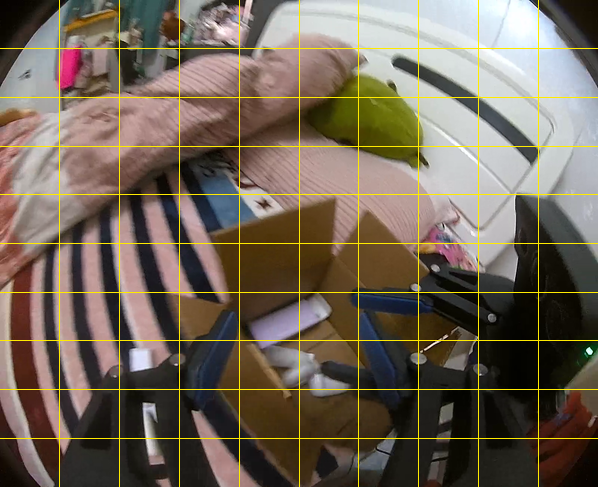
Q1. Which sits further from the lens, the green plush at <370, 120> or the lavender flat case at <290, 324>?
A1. the green plush

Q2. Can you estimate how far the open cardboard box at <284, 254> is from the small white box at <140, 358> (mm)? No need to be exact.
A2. around 218mm

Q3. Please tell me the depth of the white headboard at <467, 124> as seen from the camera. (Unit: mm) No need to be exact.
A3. around 428mm

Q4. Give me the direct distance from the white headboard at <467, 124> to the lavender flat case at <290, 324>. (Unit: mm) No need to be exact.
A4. around 670mm

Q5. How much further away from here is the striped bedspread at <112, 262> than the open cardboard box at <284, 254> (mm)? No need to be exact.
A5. around 63mm

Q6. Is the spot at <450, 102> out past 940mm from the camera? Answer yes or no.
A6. no

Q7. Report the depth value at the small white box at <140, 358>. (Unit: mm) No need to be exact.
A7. around 210mm

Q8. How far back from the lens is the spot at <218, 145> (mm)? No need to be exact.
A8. around 458mm

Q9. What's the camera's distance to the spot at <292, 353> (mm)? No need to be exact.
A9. around 257mm

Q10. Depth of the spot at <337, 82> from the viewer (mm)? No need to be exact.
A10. around 451mm

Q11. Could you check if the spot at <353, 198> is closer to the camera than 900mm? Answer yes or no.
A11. yes

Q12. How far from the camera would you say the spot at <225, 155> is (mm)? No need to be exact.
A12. around 522mm

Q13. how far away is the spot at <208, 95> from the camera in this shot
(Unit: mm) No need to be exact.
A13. around 318mm

